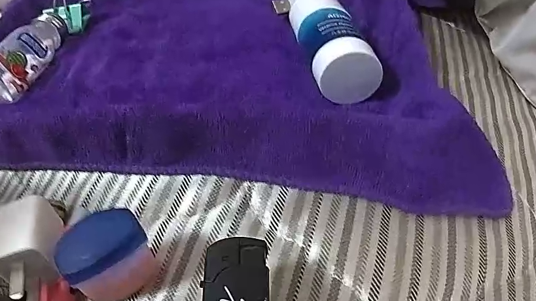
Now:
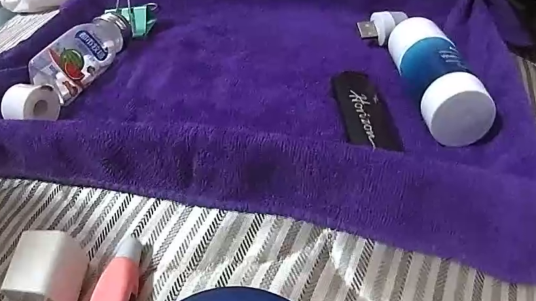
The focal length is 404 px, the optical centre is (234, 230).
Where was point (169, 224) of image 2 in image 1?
[112, 193]
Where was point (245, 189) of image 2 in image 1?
[173, 155]
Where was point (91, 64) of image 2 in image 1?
[33, 62]
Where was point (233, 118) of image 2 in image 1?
[162, 97]
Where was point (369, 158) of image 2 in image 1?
[277, 116]
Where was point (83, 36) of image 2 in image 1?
[24, 38]
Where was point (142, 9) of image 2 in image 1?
[77, 6]
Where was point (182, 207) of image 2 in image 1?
[121, 176]
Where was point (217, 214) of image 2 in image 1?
[151, 179]
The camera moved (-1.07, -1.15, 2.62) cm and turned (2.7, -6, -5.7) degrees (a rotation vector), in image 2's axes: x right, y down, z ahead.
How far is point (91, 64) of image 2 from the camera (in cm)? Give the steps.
Match in image 1: (33, 62)
Lens distortion: too large to triangulate
Depth by eye ≈ 23.8 cm
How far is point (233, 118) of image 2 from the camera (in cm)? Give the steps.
Match in image 1: (162, 97)
Lens distortion: too large to triangulate
Depth by eye ≈ 20.2 cm
